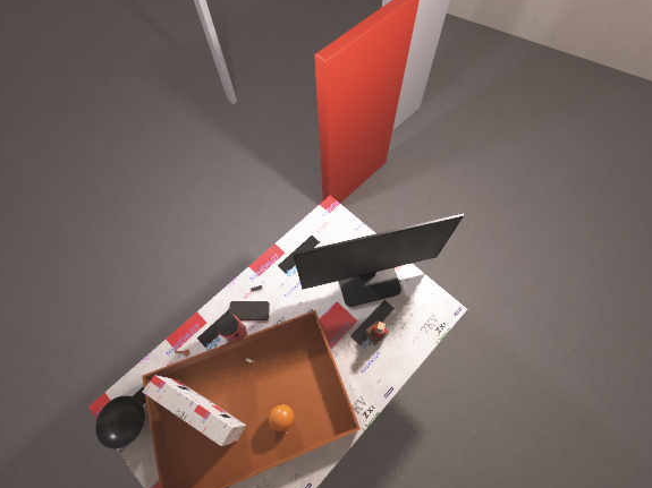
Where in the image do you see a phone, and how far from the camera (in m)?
(250, 310), 1.341 m

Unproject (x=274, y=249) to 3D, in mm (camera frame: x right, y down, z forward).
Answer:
(-201, 23, 1451)

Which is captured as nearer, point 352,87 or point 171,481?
point 171,481

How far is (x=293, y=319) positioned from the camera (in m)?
1.256

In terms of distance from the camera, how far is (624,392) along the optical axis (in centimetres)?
197.3

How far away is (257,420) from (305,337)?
305 millimetres

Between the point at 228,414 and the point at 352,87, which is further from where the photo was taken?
the point at 352,87

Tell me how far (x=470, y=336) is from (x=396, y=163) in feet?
4.216

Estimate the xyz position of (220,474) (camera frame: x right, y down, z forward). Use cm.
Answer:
(-32.6, 71.7, 112.9)

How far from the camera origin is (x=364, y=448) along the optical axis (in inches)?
74.38

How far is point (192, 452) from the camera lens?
115.7 centimetres

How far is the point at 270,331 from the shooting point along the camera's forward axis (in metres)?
1.269

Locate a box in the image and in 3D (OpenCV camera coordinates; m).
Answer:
[195,410], at (-0.372, 0.476, 1.044)

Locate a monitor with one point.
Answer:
(373,259)

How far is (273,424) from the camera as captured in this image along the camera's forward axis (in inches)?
44.15

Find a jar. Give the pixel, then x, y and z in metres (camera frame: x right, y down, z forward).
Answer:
[230, 327], at (-0.309, 0.273, 1.190)

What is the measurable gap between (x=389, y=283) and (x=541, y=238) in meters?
1.550

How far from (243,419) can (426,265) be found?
150.6 centimetres

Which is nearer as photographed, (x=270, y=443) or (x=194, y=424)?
(x=194, y=424)

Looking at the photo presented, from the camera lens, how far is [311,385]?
4.044ft

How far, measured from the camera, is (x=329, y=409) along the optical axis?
120.0 centimetres
